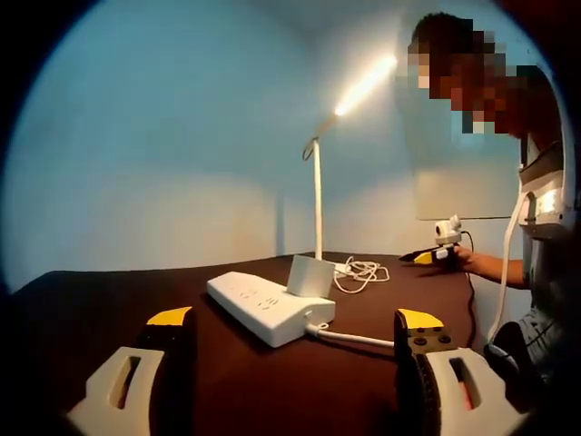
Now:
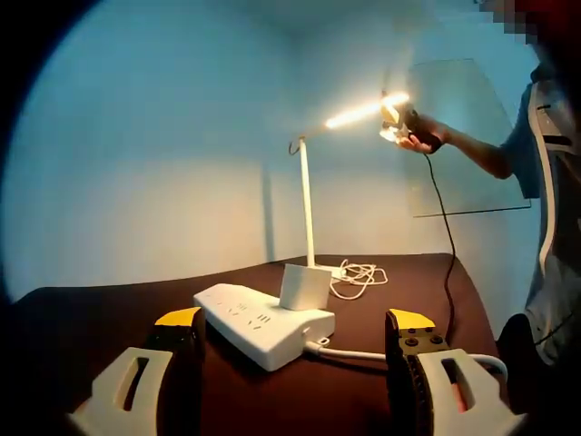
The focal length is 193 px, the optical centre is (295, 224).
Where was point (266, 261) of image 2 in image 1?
[275, 254]
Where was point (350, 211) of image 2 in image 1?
[359, 211]
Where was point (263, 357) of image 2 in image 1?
[269, 334]
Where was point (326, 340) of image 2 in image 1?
[325, 325]
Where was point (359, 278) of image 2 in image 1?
[363, 275]
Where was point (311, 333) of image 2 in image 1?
[313, 317]
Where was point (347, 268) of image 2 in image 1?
[351, 264]
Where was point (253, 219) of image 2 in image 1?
[265, 214]
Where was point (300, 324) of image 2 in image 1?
[304, 307]
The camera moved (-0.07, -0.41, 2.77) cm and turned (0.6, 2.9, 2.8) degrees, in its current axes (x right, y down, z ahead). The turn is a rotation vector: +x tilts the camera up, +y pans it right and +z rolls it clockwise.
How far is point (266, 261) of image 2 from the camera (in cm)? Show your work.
Match in image 1: (275, 254)
Lens distortion: small
Corrected for the turn = (275, 254) rotated by (-0.6, -2.9, -2.8) degrees = (267, 257)
Parallax in y = 257 - 261 = -4 px, too small to triangulate
Depth ≈ 77.8 cm
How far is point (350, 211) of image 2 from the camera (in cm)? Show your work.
Match in image 1: (359, 211)
Lens distortion: small
Corrected for the turn = (359, 211) rotated by (-0.6, -2.9, -2.8) degrees = (348, 210)
Parallax in x = 348 - 350 = -2 px, too small to triangulate
Depth ≈ 85.3 cm
